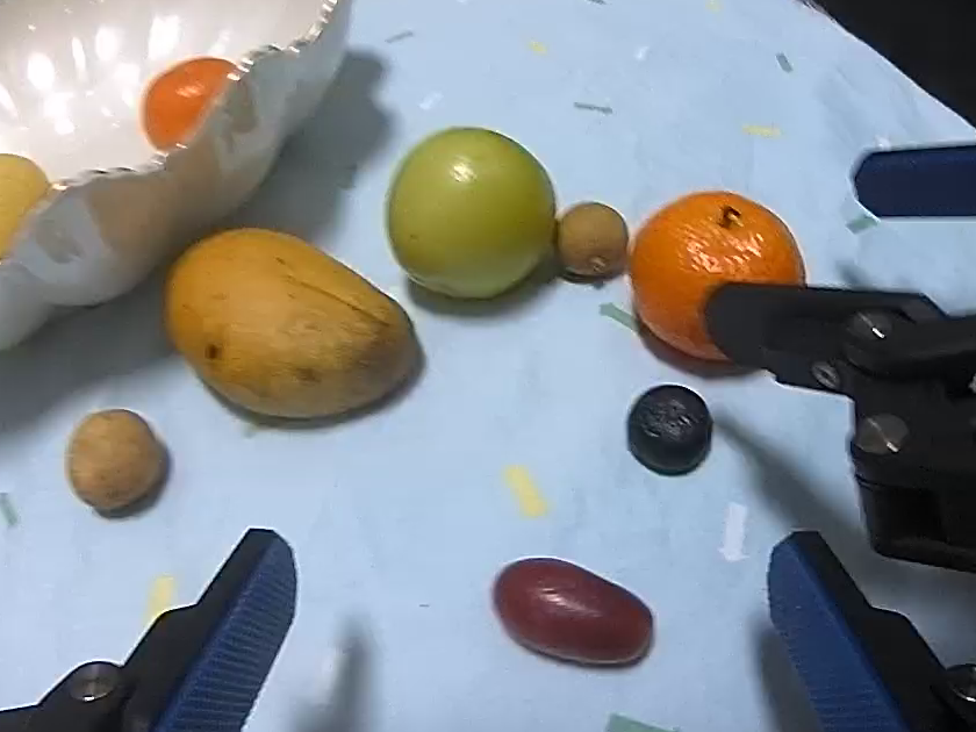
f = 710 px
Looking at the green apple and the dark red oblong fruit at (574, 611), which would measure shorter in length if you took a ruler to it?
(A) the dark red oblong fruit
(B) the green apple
(A)
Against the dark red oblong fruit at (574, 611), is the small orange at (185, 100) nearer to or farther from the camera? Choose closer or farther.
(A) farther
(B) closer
(A)
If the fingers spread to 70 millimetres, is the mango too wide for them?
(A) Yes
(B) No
(B)
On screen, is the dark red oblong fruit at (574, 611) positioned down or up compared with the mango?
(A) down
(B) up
(A)
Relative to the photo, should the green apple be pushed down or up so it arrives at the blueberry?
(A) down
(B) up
(A)
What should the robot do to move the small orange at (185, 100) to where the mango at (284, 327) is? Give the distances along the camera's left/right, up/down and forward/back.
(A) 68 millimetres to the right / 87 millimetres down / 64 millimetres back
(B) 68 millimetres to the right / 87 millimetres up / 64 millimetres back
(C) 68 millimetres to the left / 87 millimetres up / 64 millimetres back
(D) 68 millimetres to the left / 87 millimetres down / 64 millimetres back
(A)
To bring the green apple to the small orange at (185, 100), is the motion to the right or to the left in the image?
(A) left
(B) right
(A)
